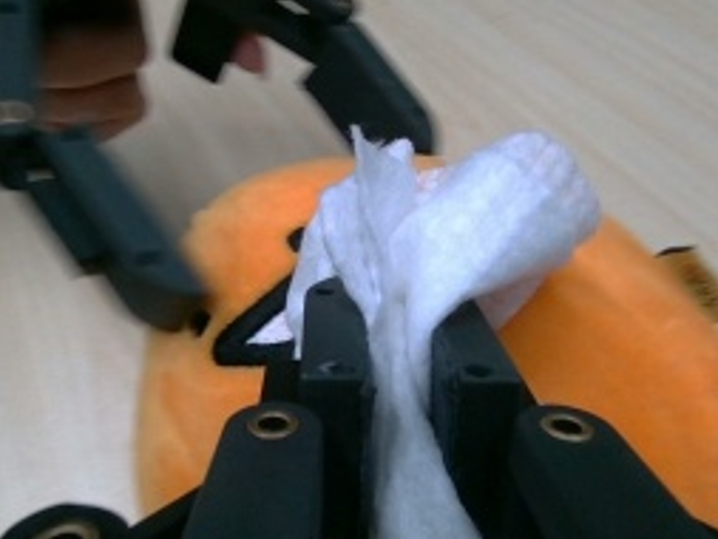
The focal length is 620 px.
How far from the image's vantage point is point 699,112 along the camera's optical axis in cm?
29.0

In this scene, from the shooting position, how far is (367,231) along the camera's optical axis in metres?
0.098

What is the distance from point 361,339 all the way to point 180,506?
31 mm

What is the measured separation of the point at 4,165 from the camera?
0.110 m

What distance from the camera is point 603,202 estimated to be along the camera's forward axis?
25.5cm

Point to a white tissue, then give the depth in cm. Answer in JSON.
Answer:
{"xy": [458, 239], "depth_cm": 9.5}

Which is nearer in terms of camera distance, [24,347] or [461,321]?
[461,321]

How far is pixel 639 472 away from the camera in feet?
0.203

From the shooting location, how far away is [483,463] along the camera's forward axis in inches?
2.97

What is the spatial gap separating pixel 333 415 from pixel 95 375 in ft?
0.524

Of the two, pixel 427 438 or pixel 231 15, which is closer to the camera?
pixel 427 438

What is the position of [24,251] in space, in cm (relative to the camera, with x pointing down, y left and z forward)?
(-0.8, 13.6, 24.2)

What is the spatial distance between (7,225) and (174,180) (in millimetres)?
72

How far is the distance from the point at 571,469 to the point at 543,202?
0.161 feet

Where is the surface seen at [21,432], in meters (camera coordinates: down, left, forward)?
(0.053, 0.110, 0.193)

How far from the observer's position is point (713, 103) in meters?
0.294

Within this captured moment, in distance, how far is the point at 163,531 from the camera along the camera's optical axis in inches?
2.44

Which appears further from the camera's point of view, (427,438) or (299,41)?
(299,41)
